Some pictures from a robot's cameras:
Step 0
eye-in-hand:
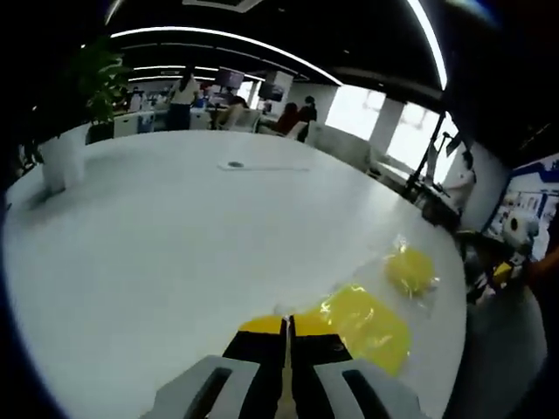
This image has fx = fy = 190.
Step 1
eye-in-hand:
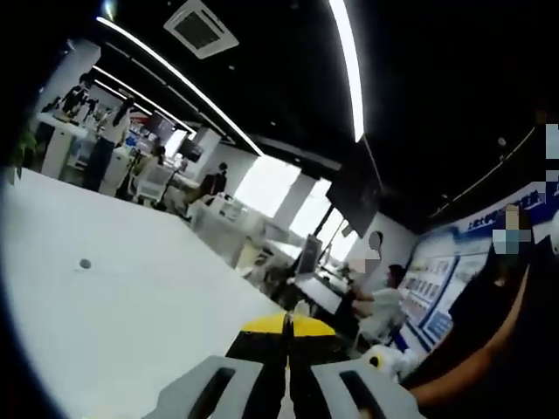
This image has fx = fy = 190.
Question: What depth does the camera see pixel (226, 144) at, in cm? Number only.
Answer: 596.5

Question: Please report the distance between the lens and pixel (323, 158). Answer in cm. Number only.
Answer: 412.0

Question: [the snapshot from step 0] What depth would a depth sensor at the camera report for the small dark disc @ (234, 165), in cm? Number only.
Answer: 42.2

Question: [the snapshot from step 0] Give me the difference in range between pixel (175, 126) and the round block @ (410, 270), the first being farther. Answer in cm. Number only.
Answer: 166.1

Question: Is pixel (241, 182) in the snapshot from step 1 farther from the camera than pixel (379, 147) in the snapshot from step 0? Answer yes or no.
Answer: Yes.

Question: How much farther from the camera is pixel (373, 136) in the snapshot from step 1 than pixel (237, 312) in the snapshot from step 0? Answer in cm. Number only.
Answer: 228.6

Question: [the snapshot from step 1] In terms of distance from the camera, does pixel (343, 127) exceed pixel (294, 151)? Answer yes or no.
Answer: No.

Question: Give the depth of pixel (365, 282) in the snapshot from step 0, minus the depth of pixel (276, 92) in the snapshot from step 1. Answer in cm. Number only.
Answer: -235.3

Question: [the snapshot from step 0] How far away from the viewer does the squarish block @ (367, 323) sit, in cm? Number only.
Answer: 12.1

